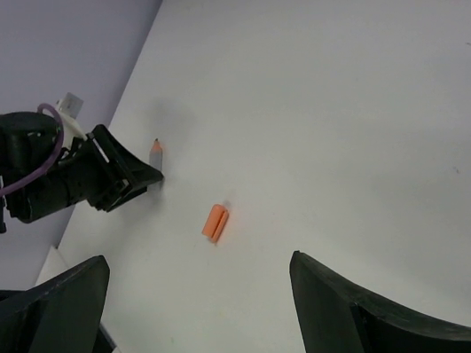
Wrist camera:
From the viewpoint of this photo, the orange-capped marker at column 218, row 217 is 407 mm away.
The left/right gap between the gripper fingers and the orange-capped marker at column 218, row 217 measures 15 mm to the right.
